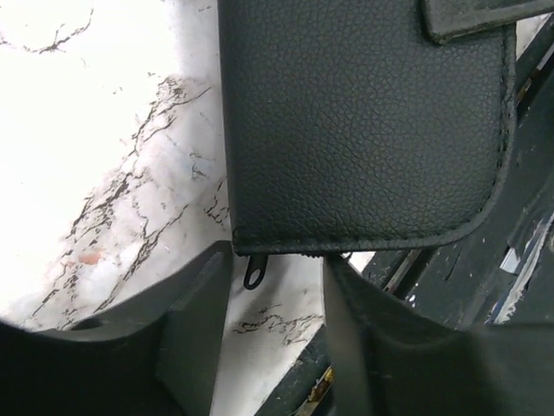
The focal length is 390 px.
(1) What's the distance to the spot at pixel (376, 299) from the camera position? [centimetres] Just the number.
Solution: 9
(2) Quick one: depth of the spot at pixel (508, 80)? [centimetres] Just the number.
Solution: 11
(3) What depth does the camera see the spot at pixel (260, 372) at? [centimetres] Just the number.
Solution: 16
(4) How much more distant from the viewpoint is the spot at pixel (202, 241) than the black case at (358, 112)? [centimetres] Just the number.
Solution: 3
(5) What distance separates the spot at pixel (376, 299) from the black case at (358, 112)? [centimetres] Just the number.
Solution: 5
